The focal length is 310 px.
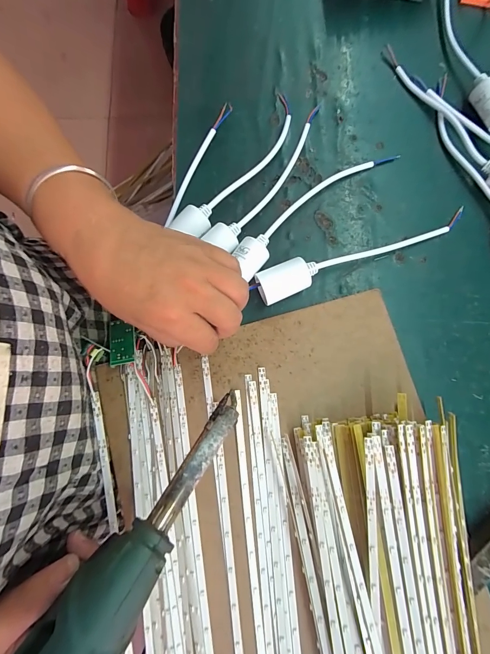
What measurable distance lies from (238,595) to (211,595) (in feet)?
0.069

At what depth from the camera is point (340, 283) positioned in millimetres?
286

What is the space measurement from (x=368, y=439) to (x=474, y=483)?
0.119 m

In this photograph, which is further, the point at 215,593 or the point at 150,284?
the point at 215,593

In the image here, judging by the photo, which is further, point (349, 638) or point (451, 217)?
point (451, 217)

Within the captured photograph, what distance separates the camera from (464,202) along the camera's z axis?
296 millimetres

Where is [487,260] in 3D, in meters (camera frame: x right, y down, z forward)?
(0.227, -0.063, 0.291)

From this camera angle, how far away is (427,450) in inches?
8.56

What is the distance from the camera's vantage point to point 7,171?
22.7 centimetres

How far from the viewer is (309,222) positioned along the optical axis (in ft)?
0.968

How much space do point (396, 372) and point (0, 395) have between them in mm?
281

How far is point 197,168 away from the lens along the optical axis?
0.299 metres

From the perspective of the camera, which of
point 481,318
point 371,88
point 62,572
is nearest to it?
point 62,572

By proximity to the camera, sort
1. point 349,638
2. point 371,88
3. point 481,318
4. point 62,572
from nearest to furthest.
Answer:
point 62,572 < point 349,638 < point 481,318 < point 371,88

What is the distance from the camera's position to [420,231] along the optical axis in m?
0.288

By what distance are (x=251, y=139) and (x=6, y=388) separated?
0.957 feet

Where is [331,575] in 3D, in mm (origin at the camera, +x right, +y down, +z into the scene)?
(63, 181, 226)

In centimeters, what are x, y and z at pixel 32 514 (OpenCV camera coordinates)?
(-12.2, 10.7, 17.8)

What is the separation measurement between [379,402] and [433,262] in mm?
141

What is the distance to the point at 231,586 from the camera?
240 millimetres

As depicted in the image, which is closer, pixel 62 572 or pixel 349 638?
pixel 62 572

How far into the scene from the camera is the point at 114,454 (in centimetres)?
25.9

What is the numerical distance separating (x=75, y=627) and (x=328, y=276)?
28.4 centimetres
